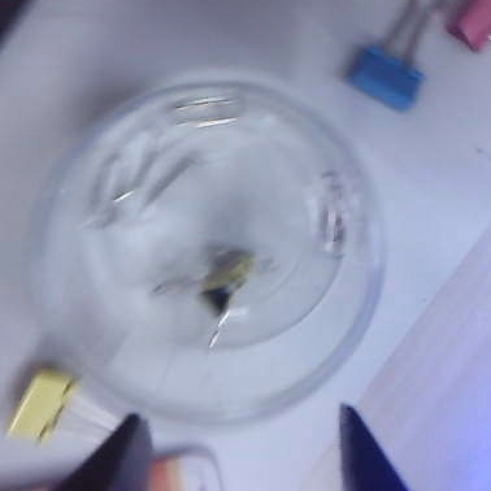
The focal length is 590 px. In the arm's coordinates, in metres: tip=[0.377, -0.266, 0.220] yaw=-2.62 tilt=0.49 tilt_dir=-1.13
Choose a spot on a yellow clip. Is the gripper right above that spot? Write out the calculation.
Yellow clip: pixel (52, 387)
Spot straight below the gripper: (263, 282)
Offset right in the picture ≈ -0.077 m
Offset up in the picture ≈ -0.039 m
Picture right, in the arm's axes = (cos(yaw), sin(yaw)) = (cos(-2.62), sin(-2.62)) = (-0.867, -0.498)
Picture up, in the arm's axes = (-sin(yaw), cos(yaw)) = (0.498, -0.867)
Move = offset right · picture right + offset up · picture up = -0.077 · (-0.867, -0.498) + (-0.039) · (0.498, -0.867) = (0.047, 0.072) m
Target = tip + move = (0.377, -0.266) + (0.047, 0.072) = (0.424, -0.194) m
Distance to move = √(0.047² + 0.072²) = 0.086 m
Lined up (within 0.02 m)? 0.086 ≥ 0.02, so no
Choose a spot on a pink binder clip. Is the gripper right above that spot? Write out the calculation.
Pink binder clip: pixel (489, 7)
Spot straight below the gripper: (263, 282)
Offset right in the picture ≈ 0.083 m
Offset up in the picture ≈ 0.107 m
Picture right, in the arm's axes = (cos(yaw), sin(yaw)) = (cos(-2.62), sin(-2.62)) = (-0.867, -0.498)
Picture up, in the arm's axes = (-sin(yaw), cos(yaw)) = (0.498, -0.867)
Move = offset right · picture right + offset up · picture up = 0.083 · (-0.867, -0.498) + 0.107 · (0.498, -0.867) = (-0.019, -0.134) m
Target = tip + move = (0.377, -0.266) + (-0.019, -0.134) = (0.358, -0.400) m
Distance to move = √((-0.019)² + (-0.134)²) = 0.135 m
Lined up (within 0.02 m)? 0.135 ≥ 0.02, so no
